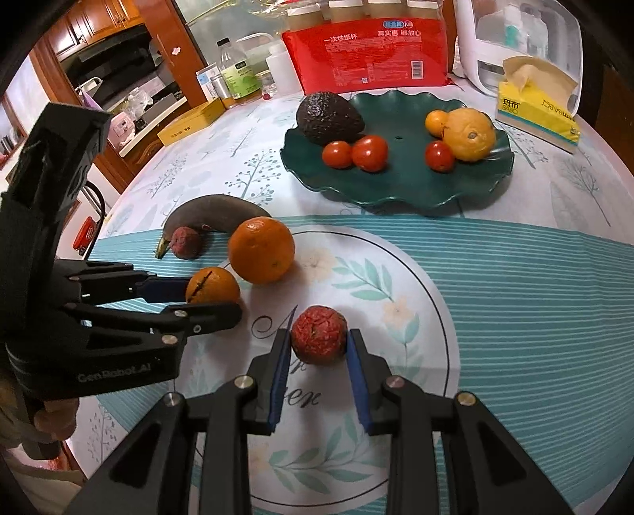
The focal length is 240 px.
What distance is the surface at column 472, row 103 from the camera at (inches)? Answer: 10.0 in, roughly.
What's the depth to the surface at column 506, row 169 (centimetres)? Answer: It's 14.2 cm away.
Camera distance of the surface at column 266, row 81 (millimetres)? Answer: It's 424 mm away.
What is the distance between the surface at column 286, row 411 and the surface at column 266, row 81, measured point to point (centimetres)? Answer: About 61.4 cm.
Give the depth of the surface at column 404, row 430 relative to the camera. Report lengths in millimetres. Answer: Close to 52 mm.
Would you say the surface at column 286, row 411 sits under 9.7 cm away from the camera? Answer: no
